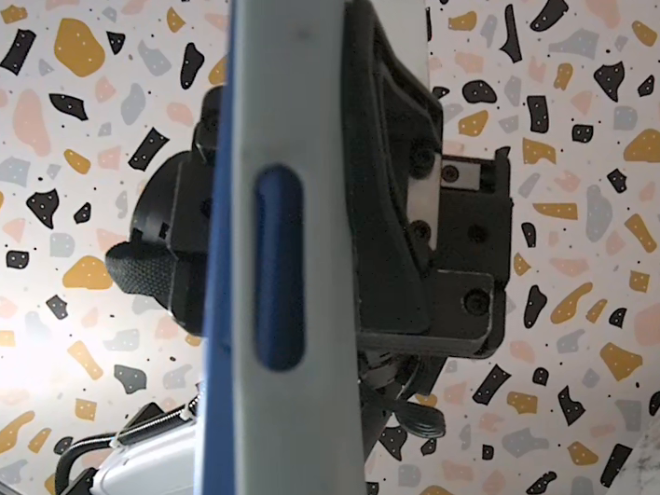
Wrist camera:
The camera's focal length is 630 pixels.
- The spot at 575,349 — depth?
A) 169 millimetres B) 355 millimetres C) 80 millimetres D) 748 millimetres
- D) 748 millimetres
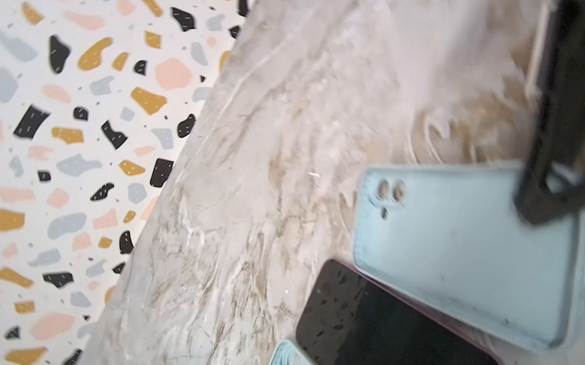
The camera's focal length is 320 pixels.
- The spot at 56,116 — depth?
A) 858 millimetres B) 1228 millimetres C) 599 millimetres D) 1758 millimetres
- C) 599 millimetres
